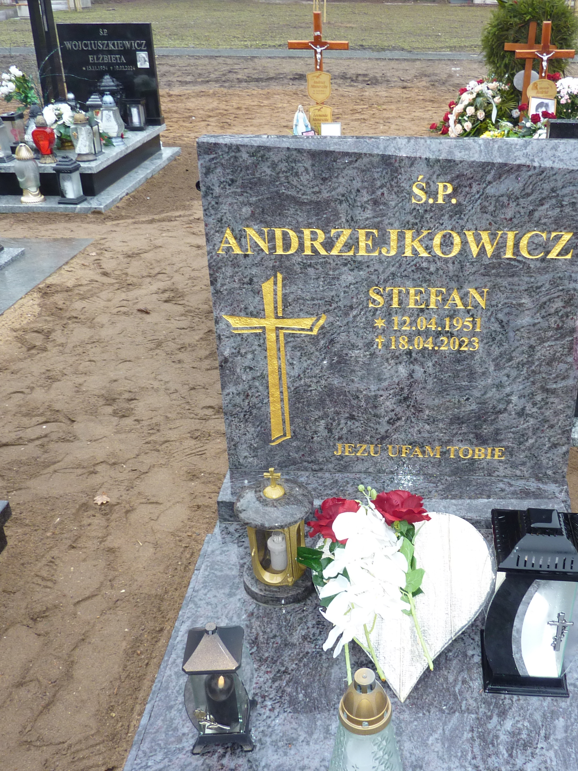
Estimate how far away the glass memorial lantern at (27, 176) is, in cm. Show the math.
Opposite edges: (21, 143), (32, 203)
Physical span ≈ 43.7 cm
Apparent span = √((32 - 21)² + (203 - 143)²) = 61 px
Focal length ≈ 740 px
Depth = focal length × physical span / apparent span = 740 × 43.7 / 61 = 530.1 cm
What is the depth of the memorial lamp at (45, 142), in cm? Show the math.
Opposite edges: (42, 115), (42, 163)
Physical span ≈ 32.7 cm
Apparent span = 163 - 115 = 48 px
Depth = focal length × physical span / apparent span = 740 × 32.7 / 48 = 504.1 cm
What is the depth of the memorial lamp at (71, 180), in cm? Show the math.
Opposite edges: (65, 156), (72, 204)
Physical span ≈ 31.5 cm
Apparent span = √((72 - 65)² + (204 - 156)²) = 49 px
Depth = focal length × physical span / apparent span = 740 × 31.5 / 49 = 475.7 cm
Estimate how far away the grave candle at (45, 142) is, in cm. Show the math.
Opposite edges: (42, 115), (42, 163)
Physical span ≈ 32.9 cm
Apparent span = 163 - 115 = 48 px
Depth = focal length × physical span / apparent span = 740 × 32.9 / 48 = 507.2 cm
